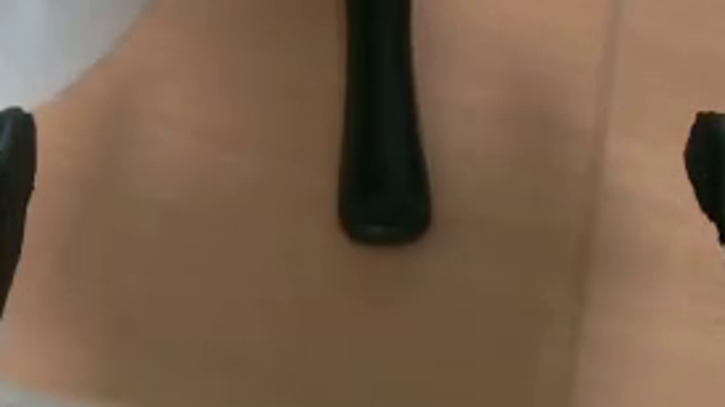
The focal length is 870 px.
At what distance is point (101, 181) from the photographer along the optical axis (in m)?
0.197

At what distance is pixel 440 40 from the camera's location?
0.746 feet

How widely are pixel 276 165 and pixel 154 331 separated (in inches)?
1.88

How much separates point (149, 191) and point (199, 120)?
22mm

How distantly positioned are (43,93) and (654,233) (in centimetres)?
14.7

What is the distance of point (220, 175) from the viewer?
0.202 meters

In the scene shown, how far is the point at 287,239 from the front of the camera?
197mm

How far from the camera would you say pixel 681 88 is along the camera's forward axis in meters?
0.233

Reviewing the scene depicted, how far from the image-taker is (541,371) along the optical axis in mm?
194

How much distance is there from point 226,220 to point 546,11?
10.6cm

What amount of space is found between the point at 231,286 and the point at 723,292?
113 mm

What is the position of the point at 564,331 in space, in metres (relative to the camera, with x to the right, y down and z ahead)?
(0.044, 0.028, 0.198)

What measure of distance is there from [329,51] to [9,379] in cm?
10.7

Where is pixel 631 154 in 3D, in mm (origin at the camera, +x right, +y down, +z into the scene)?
(66, -12, 221)

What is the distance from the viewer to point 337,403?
0.185 meters

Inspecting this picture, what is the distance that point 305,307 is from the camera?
7.55 inches

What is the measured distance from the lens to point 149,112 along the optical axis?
0.675 feet

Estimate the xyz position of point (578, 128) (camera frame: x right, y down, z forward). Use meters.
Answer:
(0.054, -0.019, 0.222)
